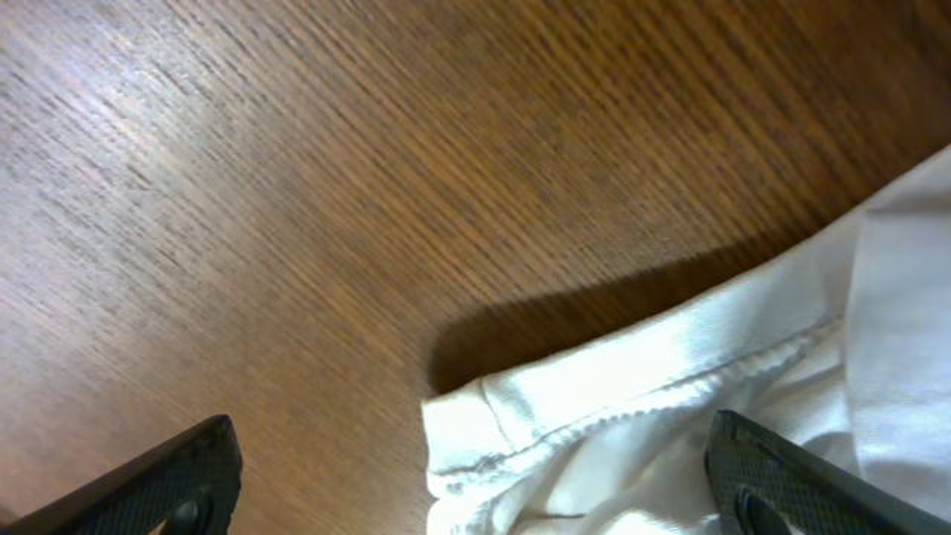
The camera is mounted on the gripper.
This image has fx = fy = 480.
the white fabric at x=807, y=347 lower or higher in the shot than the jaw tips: higher
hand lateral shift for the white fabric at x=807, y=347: right 6.1 centimetres
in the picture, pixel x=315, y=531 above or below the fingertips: below
